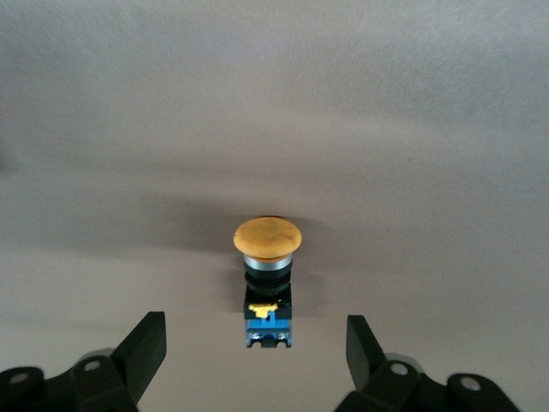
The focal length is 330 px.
- Quick one: the point at (349,198) nearer the lens than the point at (29,308)? Yes or no?
- yes
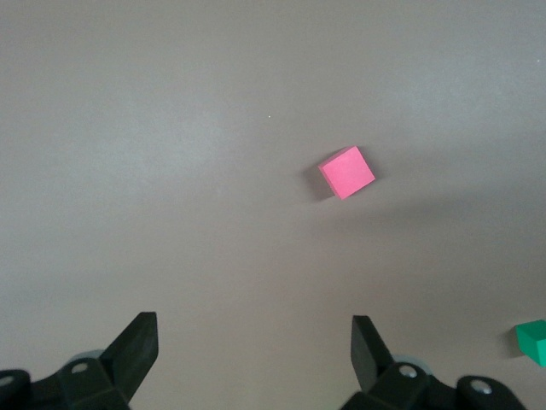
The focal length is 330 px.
- Quick one: the point at (378,26) nearer the lens than the point at (368,377)? Yes or no?
- no
